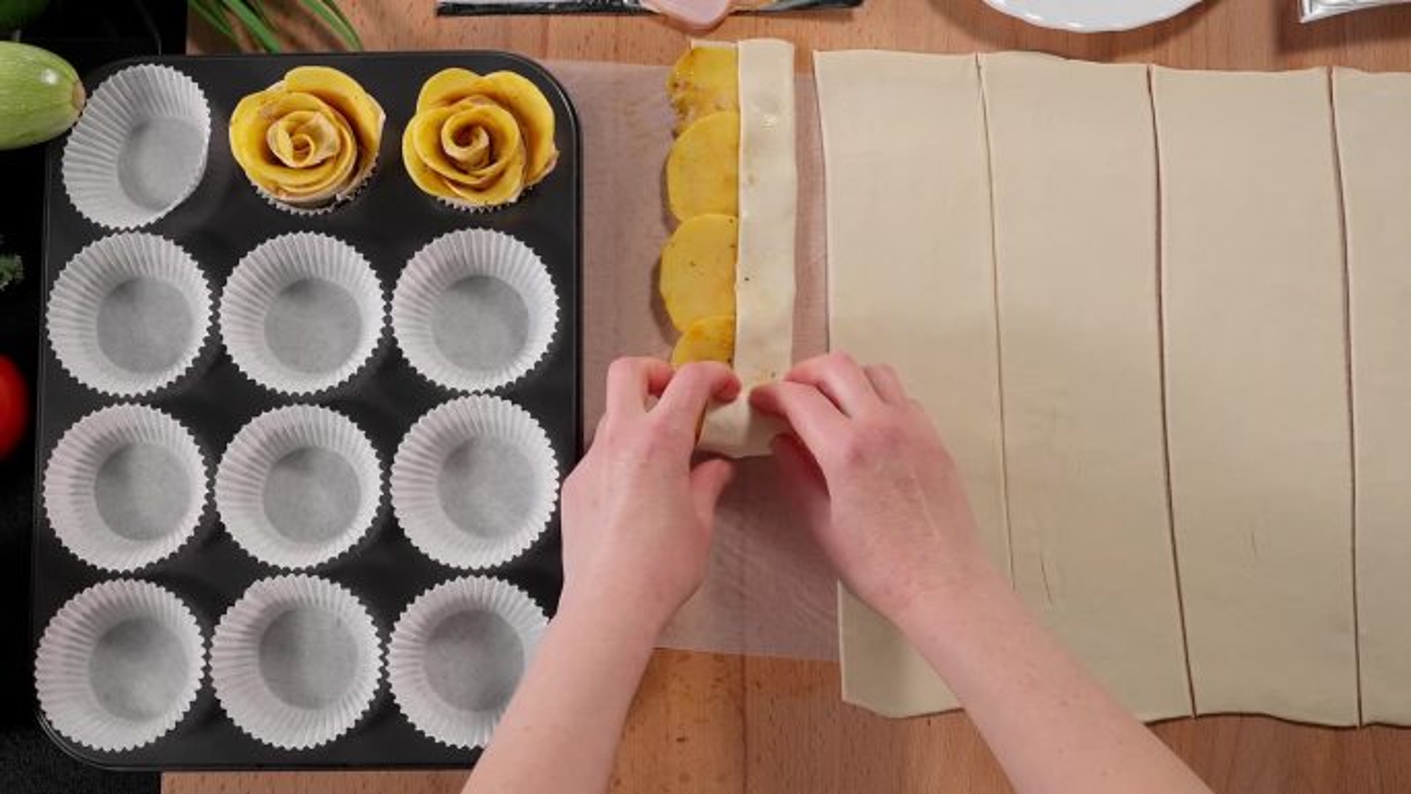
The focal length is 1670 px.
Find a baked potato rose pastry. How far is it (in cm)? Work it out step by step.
Pixel: (479, 137)
Opposite edges: (403, 149), (553, 126)
Size in the image = √((553 - 403)² + (149 - 126)²) = 152 px
Physical size ≈ 6.9 cm
Depth = focal length × physical size / size in the image = 1670 × 6.9 / 152 = 75.8 cm
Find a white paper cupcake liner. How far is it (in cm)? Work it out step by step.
Pixel: (120, 665)
Opposite edges: (54, 729), (184, 605)
Size in the image = √((184 - 54)² + (729 - 605)²) = 180 px
Physical size ≈ 8.4 cm
Depth = focal length × physical size / size in the image = 1670 × 8.4 / 180 = 77.9 cm
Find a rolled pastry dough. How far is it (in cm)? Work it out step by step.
Pixel: (1086, 370)
Opposite edges: (1055, 60), (1141, 716)
Size in the image = √((1141 - 1055)² + (716 - 60)²) = 662 px
Physical size ≈ 32.0 cm
Depth = focal length × physical size / size in the image = 1670 × 32.0 / 662 = 80.7 cm
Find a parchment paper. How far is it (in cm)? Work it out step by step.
Pixel: (632, 322)
Opposite edges: (619, 67), (780, 652)
Size in the image = √((780 - 619)² + (652 - 67)²) = 607 px
Physical size ≈ 30.0 cm
Depth = focal length × physical size / size in the image = 1670 × 30.0 / 607 = 82.5 cm
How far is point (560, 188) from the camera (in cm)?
79.2
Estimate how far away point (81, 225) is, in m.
0.79
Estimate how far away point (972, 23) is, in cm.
84.2
